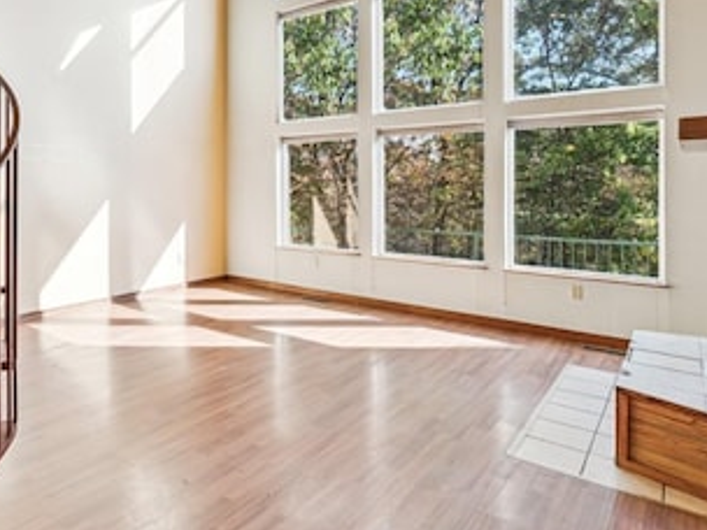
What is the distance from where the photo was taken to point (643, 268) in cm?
524

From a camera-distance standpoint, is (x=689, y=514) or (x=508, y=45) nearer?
(x=689, y=514)

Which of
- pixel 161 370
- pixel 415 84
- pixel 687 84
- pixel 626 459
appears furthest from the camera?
pixel 415 84

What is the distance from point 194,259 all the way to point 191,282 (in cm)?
29

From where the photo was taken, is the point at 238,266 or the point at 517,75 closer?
the point at 517,75

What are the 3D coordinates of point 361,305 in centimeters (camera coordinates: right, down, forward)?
(1, 40, 648)

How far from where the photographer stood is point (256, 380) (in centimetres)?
410

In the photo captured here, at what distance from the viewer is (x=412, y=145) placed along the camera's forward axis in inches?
242

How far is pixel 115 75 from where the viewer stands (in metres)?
5.70

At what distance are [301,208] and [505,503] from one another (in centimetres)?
460

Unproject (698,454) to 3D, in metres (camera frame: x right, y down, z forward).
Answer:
(1.42, 0.78, 3.06)

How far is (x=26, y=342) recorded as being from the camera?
4.49 m

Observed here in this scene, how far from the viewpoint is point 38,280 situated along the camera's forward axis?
517 centimetres

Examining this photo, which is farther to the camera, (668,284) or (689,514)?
(668,284)

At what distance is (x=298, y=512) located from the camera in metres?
2.61

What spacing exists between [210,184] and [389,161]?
229 centimetres

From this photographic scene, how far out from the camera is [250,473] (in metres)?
2.89

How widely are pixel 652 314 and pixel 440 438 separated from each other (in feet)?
8.28

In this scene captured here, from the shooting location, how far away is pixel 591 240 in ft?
17.7

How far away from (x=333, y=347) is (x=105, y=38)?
3884mm

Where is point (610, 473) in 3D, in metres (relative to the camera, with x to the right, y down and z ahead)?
(1.13, 0.94, 3.23)

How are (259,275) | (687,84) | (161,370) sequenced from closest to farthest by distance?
(161,370), (687,84), (259,275)

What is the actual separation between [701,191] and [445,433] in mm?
2877
